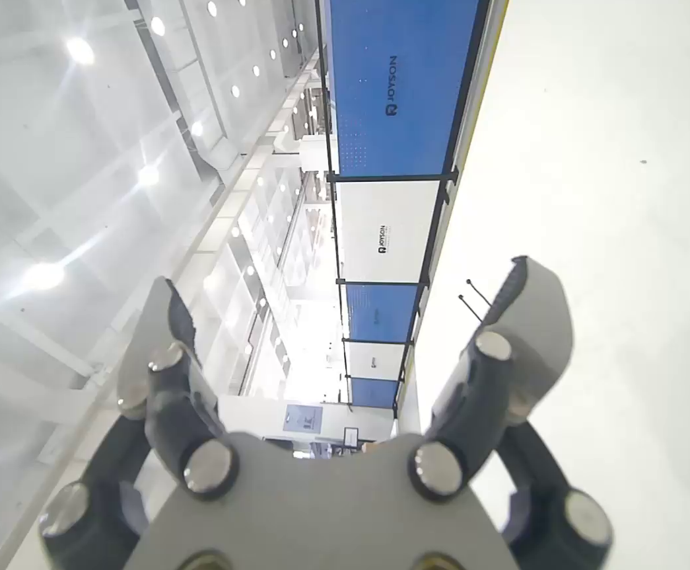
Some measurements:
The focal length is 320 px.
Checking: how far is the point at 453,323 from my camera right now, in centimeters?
Roughly 53 centimeters.

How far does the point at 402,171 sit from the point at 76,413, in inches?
Around 187 inches.

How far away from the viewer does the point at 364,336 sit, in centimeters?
Around 437 centimeters.

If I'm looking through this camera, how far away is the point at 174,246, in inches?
It's roughly 153 inches from the lens.

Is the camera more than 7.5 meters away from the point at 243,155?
nope

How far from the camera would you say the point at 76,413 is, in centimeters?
Depth: 362 centimeters.

